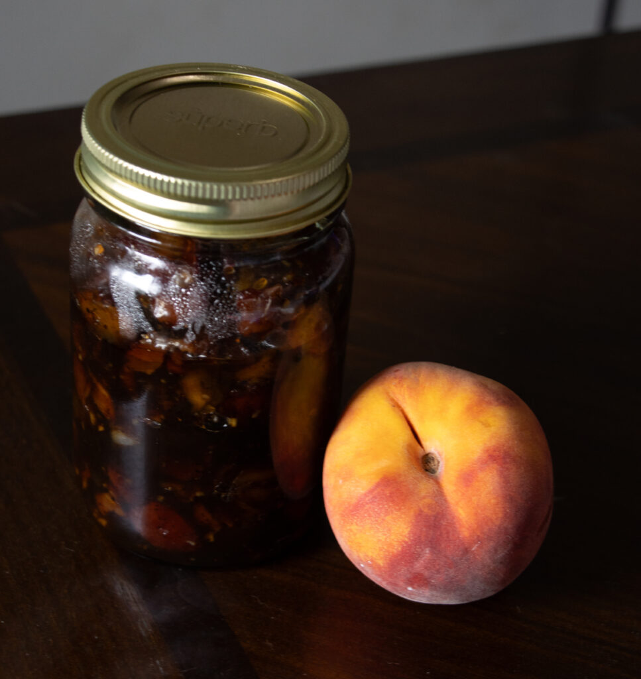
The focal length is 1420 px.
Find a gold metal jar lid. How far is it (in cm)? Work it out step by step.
Pixel: (214, 151)
Edges: (83, 141), (346, 162)
Apparent span = sqrt((346 - 83)^2 + (162 - 141)^2) = 264 px
Actual span ≈ 7.2 cm
Depth = focal length * actual span / apparent span = 1420 * 7.2 / 264 = 38.7 cm
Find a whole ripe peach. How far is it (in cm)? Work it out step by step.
Pixel: (439, 483)
Edges: (394, 367), (481, 597)
Apparent span = sqrt((481 - 394)^2 + (597 - 367)^2) = 246 px
Actual span ≈ 7.0 cm
Depth = focal length * actual span / apparent span = 1420 * 7.0 / 246 = 40.4 cm
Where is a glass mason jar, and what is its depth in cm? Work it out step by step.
Pixel: (209, 308)
Edges: (199, 563), (216, 63)
Apparent span = sqrt((216 - 199)^2 + (563 - 63)^2) = 500 px
Actual span ≈ 14.1 cm
Depth = focal length * actual span / apparent span = 1420 * 14.1 / 500 = 40.0 cm
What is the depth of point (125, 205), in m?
0.38
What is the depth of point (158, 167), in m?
0.37
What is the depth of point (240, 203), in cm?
37.1
